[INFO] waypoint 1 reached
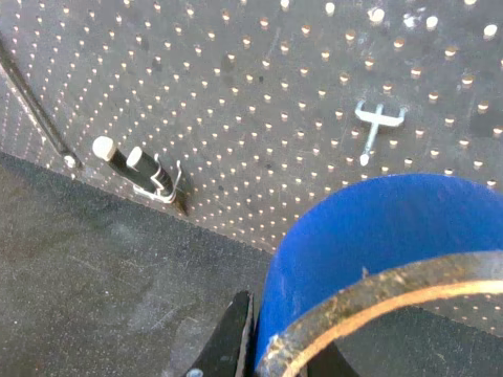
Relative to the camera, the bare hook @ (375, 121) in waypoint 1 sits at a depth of 21.0 cm.
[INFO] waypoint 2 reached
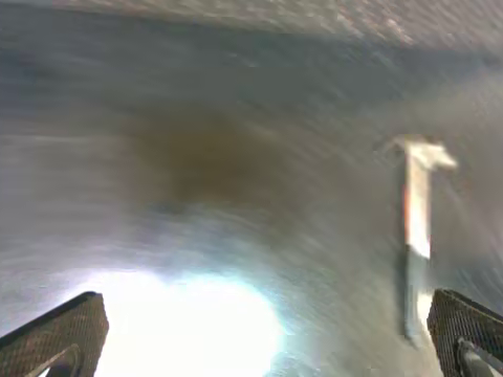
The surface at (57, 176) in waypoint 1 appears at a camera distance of 52.6 cm.
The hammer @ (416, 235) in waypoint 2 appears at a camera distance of 31.1 cm.
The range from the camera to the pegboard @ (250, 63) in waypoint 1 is 22.4 cm.
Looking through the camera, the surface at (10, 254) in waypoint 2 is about 24.6 cm away.
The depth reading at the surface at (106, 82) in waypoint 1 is 30.9 cm.
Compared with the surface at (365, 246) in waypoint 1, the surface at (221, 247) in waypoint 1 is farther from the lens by 35.4 cm.
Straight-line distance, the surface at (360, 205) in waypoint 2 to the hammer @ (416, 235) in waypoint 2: 6.3 cm.
